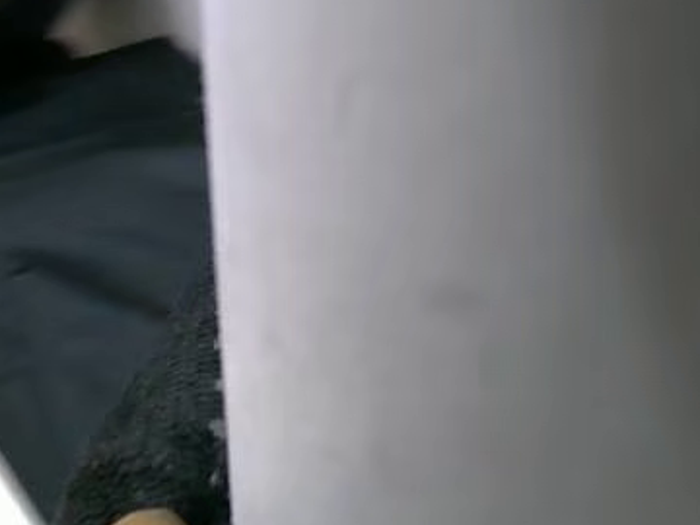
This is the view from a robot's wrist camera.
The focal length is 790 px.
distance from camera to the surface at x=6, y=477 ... 10.8 inches.
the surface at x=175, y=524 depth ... 2.7 inches.
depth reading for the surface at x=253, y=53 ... 2.1 inches.
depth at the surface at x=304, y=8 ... 1.9 inches.
